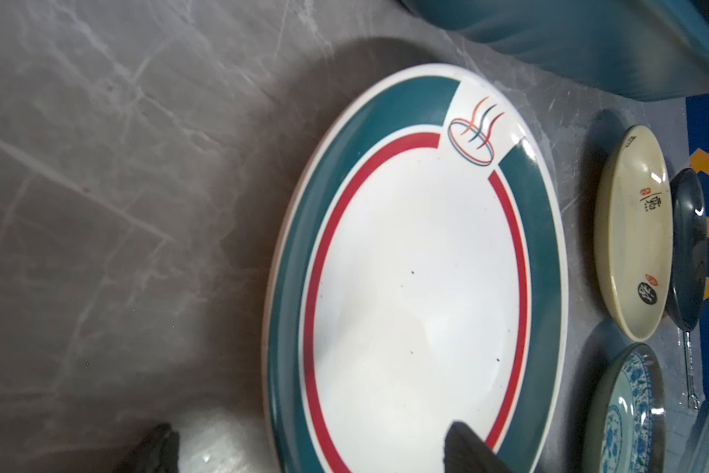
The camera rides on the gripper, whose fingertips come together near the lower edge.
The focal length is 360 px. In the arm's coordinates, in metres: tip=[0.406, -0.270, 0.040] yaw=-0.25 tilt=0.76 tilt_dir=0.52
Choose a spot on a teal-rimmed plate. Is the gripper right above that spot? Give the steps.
Teal-rimmed plate: at (417, 314)
Spot straight below the gripper: (293, 435)
Gap right in the picture ~ 0.067 m
Gap up in the picture ~ 0.023 m
Picture right, in the arm's axes = (cos(yaw), sin(yaw)) = (cos(-0.25), sin(-0.25)) = (0.969, -0.247)
Picture up, in the arm's axes = (-sin(yaw), cos(yaw)) = (0.247, 0.969)
Move = gap right * picture right + gap up * picture up = 0.067 * (0.969, -0.247) + 0.023 * (0.247, 0.969) = (0.071, 0.006) m
Goal = tip + move = (0.406, -0.270) + (0.071, 0.006) = (0.477, -0.264) m
Distance to move = sqrt(0.071**2 + 0.006**2) = 0.071 m
Lined up (within 0.02 m)? 0.071 >= 0.02, so no
